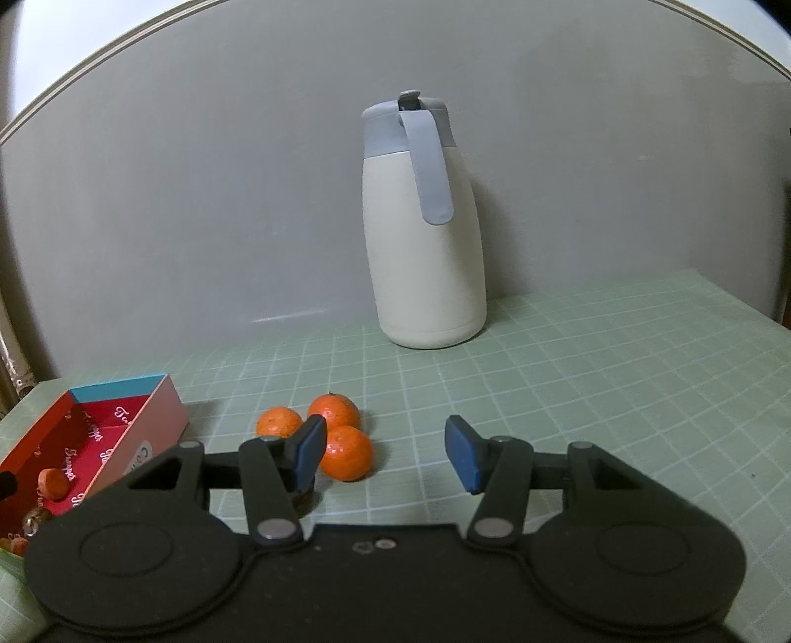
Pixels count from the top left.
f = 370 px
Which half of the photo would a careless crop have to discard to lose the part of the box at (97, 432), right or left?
left
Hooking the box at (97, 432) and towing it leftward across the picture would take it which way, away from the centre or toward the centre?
away from the centre
